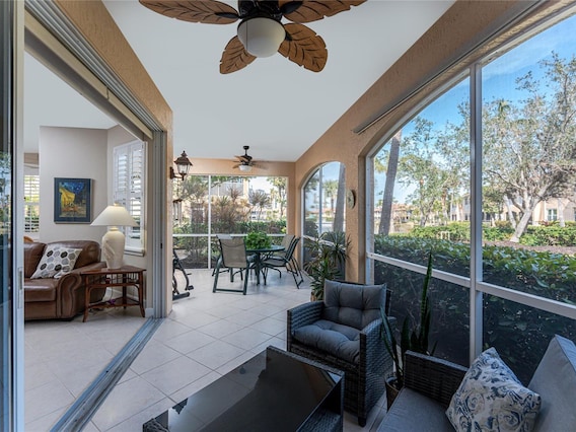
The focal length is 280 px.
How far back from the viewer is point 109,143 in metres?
4.34

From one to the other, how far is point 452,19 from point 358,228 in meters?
2.16

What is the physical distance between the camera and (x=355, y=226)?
11.5ft

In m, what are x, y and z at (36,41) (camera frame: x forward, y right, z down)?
(1.43, -1.36, -0.94)

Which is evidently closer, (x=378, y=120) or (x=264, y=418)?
(x=264, y=418)

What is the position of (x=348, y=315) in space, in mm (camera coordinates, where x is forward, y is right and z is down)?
(2332, 498, 834)

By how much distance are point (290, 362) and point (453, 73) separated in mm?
2262

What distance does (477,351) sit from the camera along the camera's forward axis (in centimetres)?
184

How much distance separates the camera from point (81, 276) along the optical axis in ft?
10.7

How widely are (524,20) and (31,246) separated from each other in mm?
5278

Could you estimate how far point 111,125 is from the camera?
419 centimetres

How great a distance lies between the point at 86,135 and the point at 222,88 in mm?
2789

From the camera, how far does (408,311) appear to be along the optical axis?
2.68 m

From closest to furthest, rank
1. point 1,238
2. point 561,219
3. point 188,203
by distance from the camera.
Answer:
point 1,238, point 561,219, point 188,203

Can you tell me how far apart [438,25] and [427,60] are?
0.22m

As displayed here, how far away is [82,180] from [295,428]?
4741 mm

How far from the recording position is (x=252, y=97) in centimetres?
329

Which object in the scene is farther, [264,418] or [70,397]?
[70,397]

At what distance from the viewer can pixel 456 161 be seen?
2.14 metres

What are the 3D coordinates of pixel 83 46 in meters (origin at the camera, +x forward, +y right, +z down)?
(1.65, -1.26, -1.04)

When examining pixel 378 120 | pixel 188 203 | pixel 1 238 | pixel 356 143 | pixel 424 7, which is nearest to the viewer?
pixel 1 238

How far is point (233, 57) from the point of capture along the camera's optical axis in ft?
5.80

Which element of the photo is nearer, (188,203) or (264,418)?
(264,418)
